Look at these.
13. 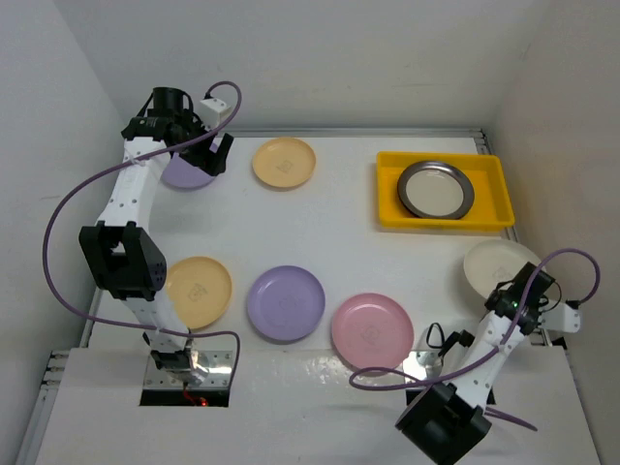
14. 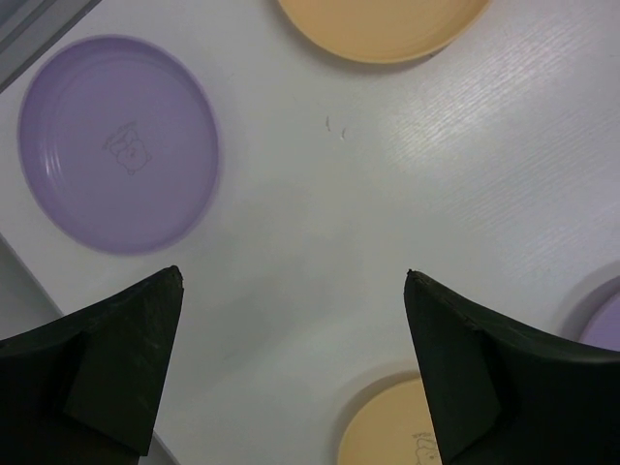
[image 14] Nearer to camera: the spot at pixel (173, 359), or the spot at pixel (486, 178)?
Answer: Of the spot at pixel (173, 359) and the spot at pixel (486, 178), the lower depth value goes to the spot at pixel (486, 178).
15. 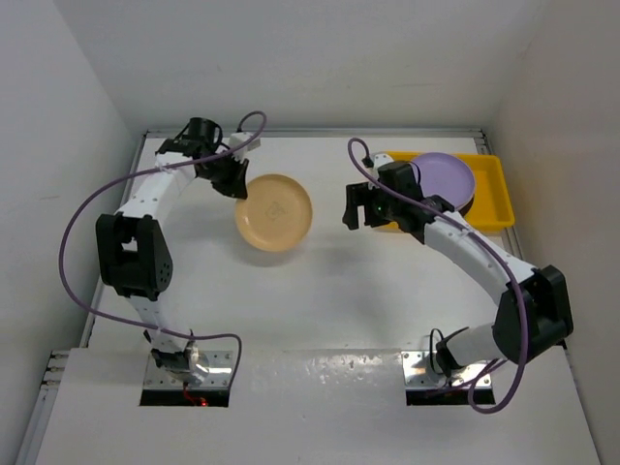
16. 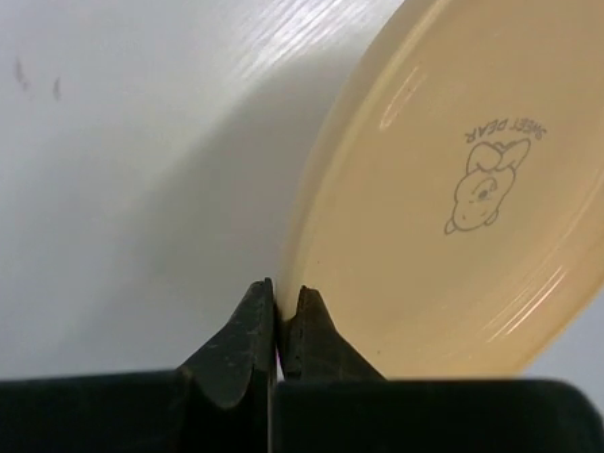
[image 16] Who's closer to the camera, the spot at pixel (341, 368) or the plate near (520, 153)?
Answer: Comparing the spot at pixel (341, 368) and the plate near (520, 153), the smaller distance from the camera belongs to the spot at pixel (341, 368).
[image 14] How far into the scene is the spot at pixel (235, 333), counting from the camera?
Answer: The spot at pixel (235, 333) is at a depth of 0.390 m.
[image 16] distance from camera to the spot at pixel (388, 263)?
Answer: By my estimate, the spot at pixel (388, 263) is 0.175 m from the camera.
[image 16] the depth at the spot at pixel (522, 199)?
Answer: From where the picture was taken, the spot at pixel (522, 199) is about 0.200 m away.
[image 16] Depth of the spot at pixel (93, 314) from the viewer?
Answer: The spot at pixel (93, 314) sits 0.280 m from the camera.
